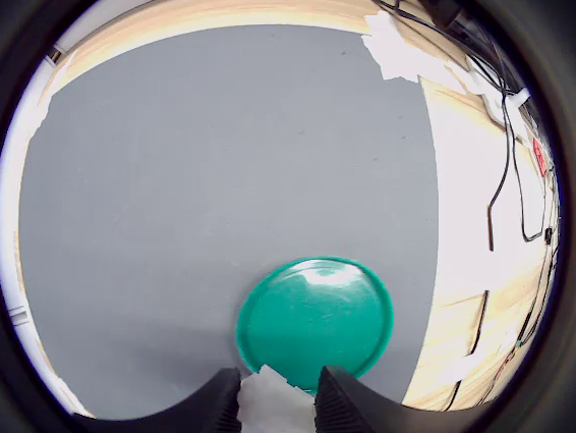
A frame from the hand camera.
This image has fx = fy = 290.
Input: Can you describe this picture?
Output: A round-edged view looks down on a grey mat with a shiny green plate-like object on it, dark gripper fingers with something white between them at the bottom, and cables over a light wooden surface on the right.
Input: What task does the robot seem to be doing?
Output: It may be about to put something on the green plate-like object, though one photo can't confirm this.
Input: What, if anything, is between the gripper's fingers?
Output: Something white, only partly visible
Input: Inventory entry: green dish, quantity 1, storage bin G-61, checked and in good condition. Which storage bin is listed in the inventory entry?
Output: The listed storage bin is G-61.
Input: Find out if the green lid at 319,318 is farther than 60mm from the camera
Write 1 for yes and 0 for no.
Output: 1
